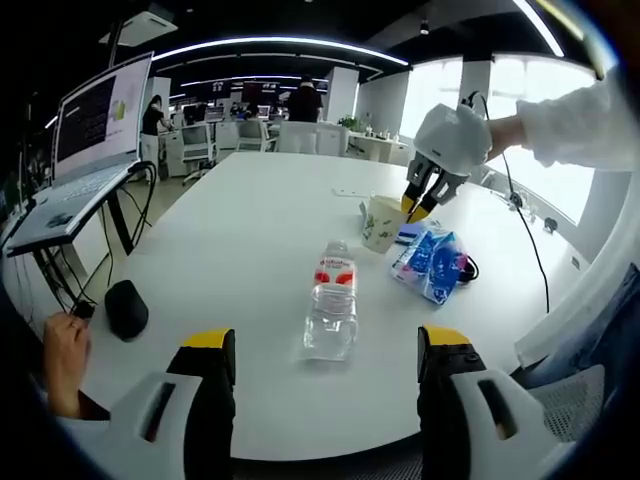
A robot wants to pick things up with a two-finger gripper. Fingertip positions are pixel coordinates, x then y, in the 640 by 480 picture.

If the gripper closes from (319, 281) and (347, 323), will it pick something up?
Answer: No

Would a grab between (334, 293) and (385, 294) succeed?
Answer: No

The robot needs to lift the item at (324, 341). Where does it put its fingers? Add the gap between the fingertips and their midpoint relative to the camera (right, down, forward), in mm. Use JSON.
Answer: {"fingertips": [[302, 298], [360, 303]], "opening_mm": 69, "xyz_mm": [7, 74, 239]}

